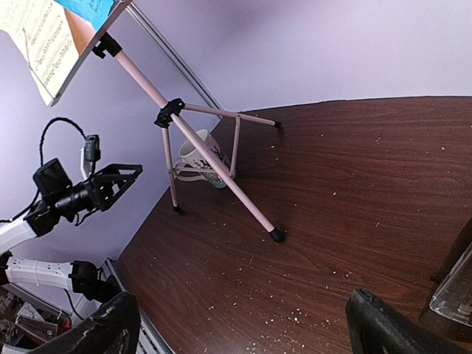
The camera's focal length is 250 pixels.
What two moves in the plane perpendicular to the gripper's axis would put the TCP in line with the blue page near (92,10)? left: 22.4 centimeters, up: 20.6 centimeters
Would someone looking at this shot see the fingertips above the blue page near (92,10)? no
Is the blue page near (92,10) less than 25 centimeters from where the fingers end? no
